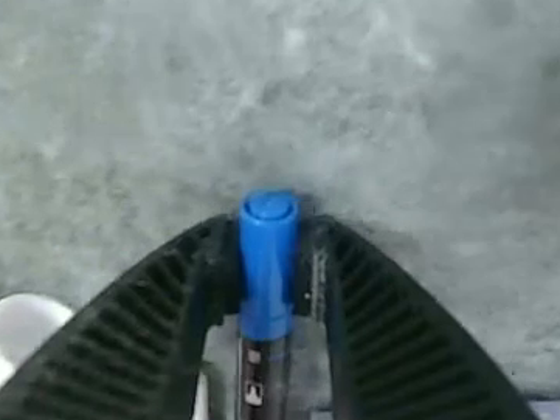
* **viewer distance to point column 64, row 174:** 12.3 centimetres.
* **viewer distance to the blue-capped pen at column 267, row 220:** 11.2 centimetres.
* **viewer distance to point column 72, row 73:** 11.2 centimetres.
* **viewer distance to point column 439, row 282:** 13.0 centimetres.
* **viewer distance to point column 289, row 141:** 11.6 centimetres.
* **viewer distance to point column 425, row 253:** 12.6 centimetres.
